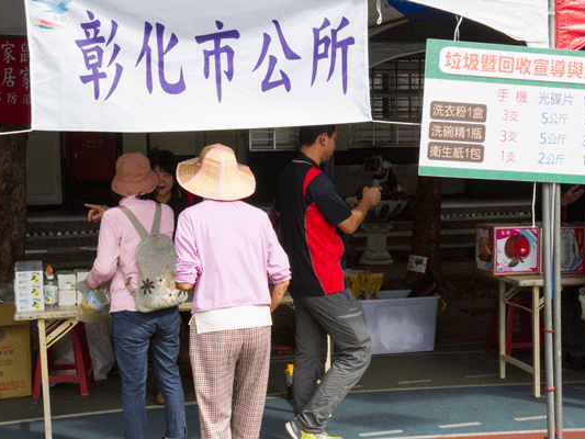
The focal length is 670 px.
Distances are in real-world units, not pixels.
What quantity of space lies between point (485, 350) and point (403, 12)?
2.92m

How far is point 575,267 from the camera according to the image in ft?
15.6

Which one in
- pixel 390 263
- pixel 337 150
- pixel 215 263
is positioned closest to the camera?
pixel 215 263

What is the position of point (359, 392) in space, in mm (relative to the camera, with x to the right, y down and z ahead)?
(478, 1234, 4808)

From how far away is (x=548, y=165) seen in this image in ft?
9.93

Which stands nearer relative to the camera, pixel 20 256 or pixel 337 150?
pixel 20 256

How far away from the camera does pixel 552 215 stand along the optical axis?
10.5 feet

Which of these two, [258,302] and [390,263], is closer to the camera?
[258,302]

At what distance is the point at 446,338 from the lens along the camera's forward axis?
628 centimetres

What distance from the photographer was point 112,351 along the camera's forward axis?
518cm

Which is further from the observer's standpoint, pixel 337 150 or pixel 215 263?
pixel 337 150

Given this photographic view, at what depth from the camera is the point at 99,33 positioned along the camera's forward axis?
286 cm

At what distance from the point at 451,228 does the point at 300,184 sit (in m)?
8.91

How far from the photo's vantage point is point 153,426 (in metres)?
4.23

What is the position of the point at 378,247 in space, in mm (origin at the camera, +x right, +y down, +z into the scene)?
(1378, 450, 10834)

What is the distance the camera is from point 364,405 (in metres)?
4.55

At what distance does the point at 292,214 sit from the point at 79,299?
1.49m

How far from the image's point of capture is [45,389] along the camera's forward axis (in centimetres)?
401

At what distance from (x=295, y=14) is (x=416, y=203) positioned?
4.87 meters

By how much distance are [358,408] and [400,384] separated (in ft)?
1.90

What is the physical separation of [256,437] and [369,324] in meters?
2.43

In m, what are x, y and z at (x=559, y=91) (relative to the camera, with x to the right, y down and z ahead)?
(1.20, -0.57, 3.01)

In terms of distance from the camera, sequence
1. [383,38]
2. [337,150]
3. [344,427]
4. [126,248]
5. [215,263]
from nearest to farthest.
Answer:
[215,263] → [126,248] → [344,427] → [383,38] → [337,150]
